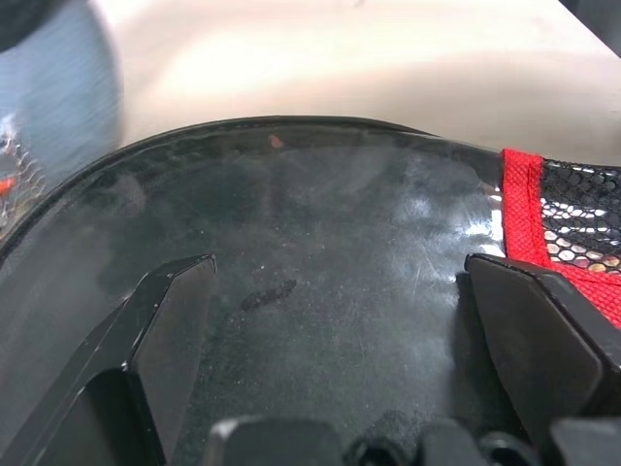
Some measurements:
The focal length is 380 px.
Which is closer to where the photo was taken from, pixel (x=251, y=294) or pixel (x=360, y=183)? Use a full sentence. Of pixel (x=251, y=294) and pixel (x=360, y=183), nearest the camera position is pixel (x=251, y=294).
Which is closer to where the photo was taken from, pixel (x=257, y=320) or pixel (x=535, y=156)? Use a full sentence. Of pixel (x=257, y=320) and pixel (x=535, y=156), nearest the camera position is pixel (x=257, y=320).
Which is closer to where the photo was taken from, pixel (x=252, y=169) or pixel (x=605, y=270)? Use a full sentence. Of pixel (x=252, y=169) and pixel (x=605, y=270), nearest the camera position is pixel (x=605, y=270).
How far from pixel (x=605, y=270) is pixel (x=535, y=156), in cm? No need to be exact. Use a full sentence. In the real scene, pixel (x=535, y=156) and pixel (x=605, y=270) are separated by 4 cm, point to point.
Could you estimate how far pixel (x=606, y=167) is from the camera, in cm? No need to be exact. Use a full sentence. Pixel (x=606, y=167) sits 12 cm from the camera.
